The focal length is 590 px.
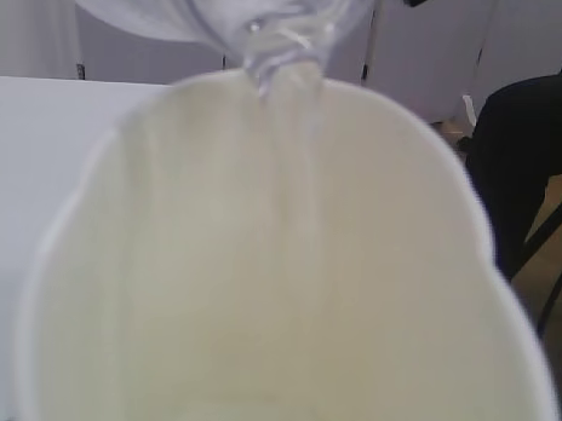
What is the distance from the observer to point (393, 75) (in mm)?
1825

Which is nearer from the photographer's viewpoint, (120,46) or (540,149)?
(540,149)

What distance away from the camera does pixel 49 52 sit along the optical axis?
131.2cm

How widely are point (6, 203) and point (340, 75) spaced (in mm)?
1469

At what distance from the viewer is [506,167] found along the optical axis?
108.2cm

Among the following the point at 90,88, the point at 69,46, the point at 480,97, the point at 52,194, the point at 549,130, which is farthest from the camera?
the point at 480,97

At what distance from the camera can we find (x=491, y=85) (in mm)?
1976

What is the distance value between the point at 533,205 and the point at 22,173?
38.68 inches

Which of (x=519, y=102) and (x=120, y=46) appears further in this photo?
(x=120, y=46)

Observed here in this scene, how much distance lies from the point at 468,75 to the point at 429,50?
0.212m

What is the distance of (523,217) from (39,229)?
1006mm

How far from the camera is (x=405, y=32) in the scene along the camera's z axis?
1.739m

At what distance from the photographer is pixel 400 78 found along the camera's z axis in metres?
1.841

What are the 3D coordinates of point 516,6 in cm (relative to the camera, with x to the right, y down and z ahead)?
(68.8, -59.9, 182.1)

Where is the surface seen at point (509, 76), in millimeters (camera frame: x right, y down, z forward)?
(720, -424, 1960)

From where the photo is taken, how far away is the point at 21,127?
1.442ft

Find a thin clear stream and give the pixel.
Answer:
(287, 160)

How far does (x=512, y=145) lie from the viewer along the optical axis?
105.3cm
